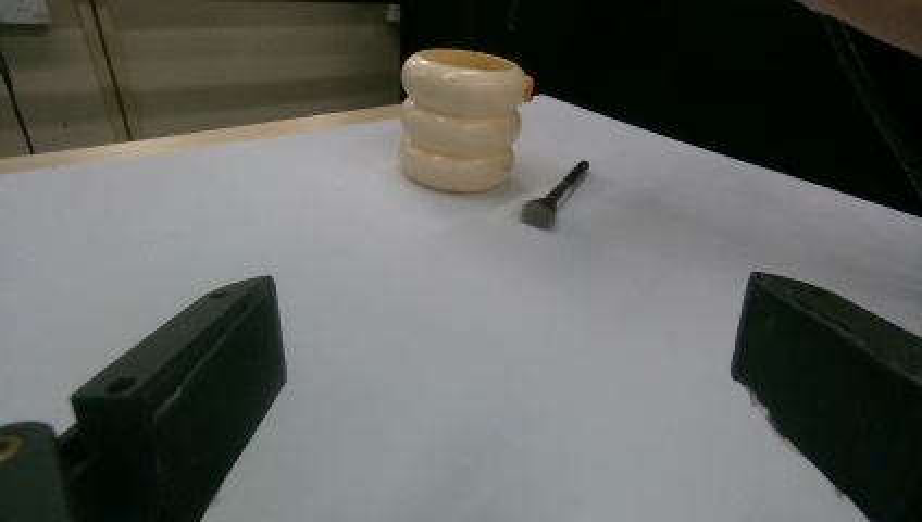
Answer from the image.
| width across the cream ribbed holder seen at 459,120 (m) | 0.097 |
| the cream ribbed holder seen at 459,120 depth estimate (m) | 0.361 |
